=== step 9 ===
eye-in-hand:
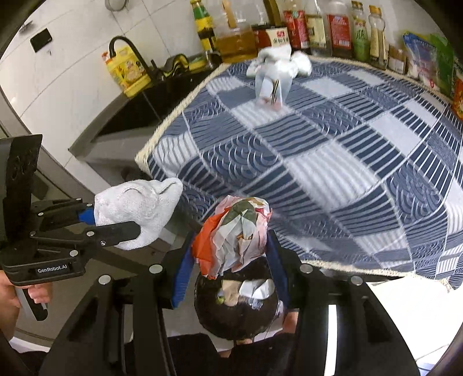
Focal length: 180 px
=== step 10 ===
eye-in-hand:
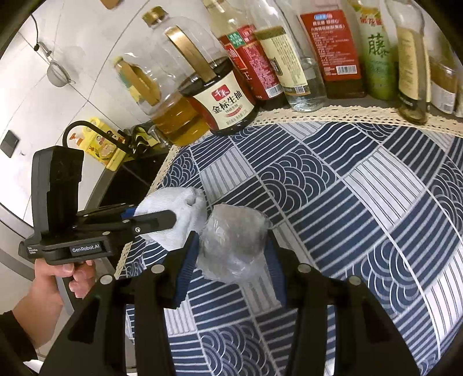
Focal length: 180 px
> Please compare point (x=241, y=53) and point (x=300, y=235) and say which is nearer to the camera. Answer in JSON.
{"value": "point (x=300, y=235)"}
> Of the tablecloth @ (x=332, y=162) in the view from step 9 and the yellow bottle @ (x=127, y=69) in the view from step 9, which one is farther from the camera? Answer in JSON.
{"value": "yellow bottle"}
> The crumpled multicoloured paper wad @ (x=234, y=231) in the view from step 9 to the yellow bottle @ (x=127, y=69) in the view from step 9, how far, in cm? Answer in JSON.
{"value_cm": 80.6}
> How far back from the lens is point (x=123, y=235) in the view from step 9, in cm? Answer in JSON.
{"value_cm": 13.1}
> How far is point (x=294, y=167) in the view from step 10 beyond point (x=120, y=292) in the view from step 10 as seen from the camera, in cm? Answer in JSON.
{"value_cm": 13.8}
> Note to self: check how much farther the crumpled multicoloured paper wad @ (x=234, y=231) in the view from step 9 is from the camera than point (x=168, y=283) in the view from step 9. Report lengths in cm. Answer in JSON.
{"value_cm": 3.2}
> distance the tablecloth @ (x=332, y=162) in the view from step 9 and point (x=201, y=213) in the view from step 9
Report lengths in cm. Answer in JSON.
{"value_cm": 22.3}
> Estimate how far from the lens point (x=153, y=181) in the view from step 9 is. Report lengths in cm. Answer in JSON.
{"value_cm": 15.9}
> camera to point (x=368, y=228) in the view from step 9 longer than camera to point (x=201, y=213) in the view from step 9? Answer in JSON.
{"value": false}
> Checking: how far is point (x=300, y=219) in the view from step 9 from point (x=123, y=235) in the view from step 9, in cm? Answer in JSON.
{"value_cm": 20.2}
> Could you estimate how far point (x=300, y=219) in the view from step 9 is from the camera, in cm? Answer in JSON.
{"value_cm": 21.7}
